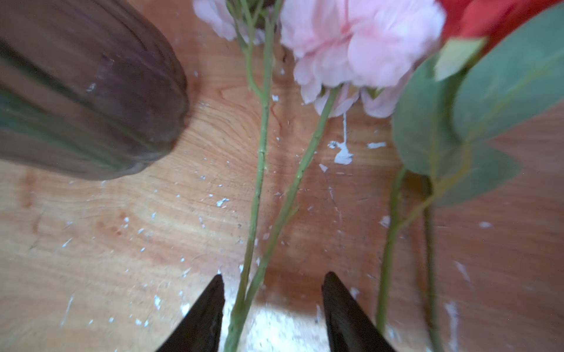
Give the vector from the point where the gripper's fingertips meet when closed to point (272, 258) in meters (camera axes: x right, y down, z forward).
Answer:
(-0.001, 0.001, 0.029)

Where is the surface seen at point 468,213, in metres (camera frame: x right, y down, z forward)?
(0.107, 0.023, 0.109)

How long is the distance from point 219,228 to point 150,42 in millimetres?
109

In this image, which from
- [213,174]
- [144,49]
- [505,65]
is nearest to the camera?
[505,65]

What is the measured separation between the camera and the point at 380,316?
4.18 inches

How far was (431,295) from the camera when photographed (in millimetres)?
107

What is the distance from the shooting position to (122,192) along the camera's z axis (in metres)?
0.146

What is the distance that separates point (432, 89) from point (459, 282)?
0.318 feet

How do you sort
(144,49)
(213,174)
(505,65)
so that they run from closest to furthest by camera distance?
(505,65) < (144,49) < (213,174)

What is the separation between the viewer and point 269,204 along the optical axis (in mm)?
127

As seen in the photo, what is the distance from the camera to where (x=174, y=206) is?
0.138 metres

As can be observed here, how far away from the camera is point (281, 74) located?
0.138 metres

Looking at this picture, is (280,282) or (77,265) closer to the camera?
(280,282)

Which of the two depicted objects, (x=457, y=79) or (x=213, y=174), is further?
(x=213, y=174)

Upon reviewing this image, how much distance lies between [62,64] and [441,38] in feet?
0.532

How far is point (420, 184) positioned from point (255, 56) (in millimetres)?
133

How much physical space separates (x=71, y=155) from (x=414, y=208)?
18.3 centimetres

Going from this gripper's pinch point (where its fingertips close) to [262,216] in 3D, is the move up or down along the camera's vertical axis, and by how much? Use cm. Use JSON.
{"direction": "up", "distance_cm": 2.3}

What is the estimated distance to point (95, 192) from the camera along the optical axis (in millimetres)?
150

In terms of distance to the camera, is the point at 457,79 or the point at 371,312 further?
the point at 371,312

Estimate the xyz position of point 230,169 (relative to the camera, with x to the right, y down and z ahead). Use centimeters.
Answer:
(-3.1, 0.0, 13.5)

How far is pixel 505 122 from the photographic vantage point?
8.2 centimetres

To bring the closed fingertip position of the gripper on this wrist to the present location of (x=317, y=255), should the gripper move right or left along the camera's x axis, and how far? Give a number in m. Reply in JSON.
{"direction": "right", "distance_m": 0.026}

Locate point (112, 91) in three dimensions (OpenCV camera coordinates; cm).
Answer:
(-7.8, -3.5, 9.4)

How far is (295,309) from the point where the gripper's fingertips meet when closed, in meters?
0.038

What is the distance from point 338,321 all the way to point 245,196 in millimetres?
80

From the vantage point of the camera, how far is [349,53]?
0.086 meters
